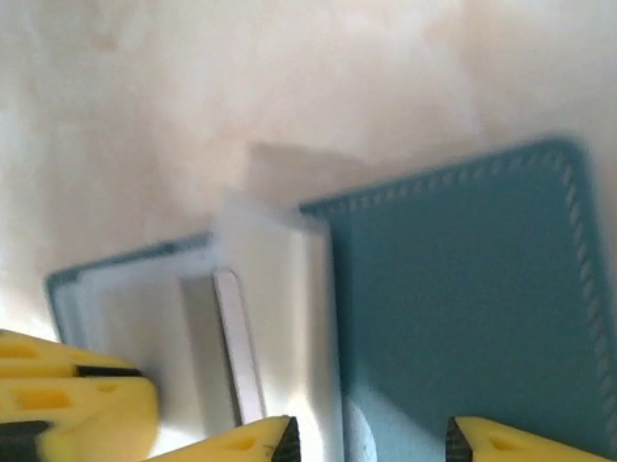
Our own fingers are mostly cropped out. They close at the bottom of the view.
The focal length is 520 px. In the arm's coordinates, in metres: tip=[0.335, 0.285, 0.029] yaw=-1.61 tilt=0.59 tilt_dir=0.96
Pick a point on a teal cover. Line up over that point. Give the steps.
Teal cover: pixel (477, 310)
Going straight down, the gripper lands at: (406, 412)
Gap right in the picture: about 0.015 m
Gap up in the picture: about 0.024 m
Picture right, in the arm's axes = (cos(yaw), sin(yaw)) = (cos(-1.61), sin(-1.61)) = (-0.039, -0.999)
Picture up, in the arm's axes = (-sin(yaw), cos(yaw)) = (0.999, -0.039)
Move = gap right * picture right + gap up * picture up = 0.015 * (-0.039, -0.999) + 0.024 * (0.999, -0.039) = (0.023, -0.016) m
Target = tip + move = (0.335, 0.285) + (0.023, -0.016) = (0.358, 0.269) m
Length of the move = sqrt(0.023^2 + (-0.016)^2) = 0.028 m
Lined up before moving (within 0.02 m)? 0.028 >= 0.02, so no
